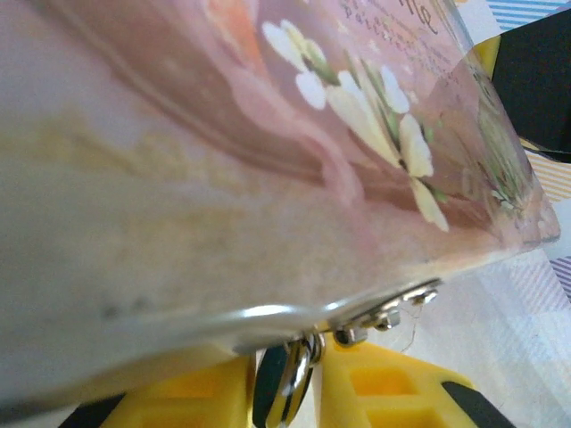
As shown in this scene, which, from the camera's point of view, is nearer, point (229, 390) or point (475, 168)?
point (229, 390)

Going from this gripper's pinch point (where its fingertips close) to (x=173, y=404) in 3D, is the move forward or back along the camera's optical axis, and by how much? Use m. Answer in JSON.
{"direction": "back", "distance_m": 0.035}

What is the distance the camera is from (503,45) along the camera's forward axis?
151 mm

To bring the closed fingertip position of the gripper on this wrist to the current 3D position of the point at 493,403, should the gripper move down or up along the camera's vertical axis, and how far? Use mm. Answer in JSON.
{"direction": "down", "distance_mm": 91}

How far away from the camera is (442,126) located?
0.260ft

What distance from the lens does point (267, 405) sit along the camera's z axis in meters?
0.079

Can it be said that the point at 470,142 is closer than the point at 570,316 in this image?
Yes

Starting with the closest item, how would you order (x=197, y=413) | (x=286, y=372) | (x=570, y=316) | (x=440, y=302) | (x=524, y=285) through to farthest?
(x=197, y=413) < (x=286, y=372) < (x=440, y=302) < (x=524, y=285) < (x=570, y=316)

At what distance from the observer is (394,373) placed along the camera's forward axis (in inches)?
2.73

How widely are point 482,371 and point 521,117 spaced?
17.6cm

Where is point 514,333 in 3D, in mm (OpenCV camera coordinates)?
(208, 105, 307)

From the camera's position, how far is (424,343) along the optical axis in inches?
7.88

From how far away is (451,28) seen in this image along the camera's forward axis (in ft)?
0.389

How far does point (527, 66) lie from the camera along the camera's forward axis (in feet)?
0.490

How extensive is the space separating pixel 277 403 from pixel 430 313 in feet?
0.554

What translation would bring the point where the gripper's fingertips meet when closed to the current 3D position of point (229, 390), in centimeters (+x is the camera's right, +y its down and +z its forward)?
(-1.0, -0.4, -3.1)

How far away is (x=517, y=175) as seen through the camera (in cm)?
11.1

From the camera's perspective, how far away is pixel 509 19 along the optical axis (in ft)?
1.755

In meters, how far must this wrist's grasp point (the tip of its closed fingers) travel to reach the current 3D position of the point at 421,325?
0.142

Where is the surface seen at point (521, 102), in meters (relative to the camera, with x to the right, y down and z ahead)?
(0.106, -0.050, 0.153)

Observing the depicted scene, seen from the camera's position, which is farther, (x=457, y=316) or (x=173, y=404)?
(x=457, y=316)

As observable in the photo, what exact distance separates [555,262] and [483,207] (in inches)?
25.30

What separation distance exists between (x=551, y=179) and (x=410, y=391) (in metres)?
0.641

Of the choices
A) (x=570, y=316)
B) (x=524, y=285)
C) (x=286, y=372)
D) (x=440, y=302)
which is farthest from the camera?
(x=570, y=316)

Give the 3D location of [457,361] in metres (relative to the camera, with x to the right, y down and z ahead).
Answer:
(0.112, 0.092, 0.219)

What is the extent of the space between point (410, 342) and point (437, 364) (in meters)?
0.028

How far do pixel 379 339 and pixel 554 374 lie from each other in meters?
0.293
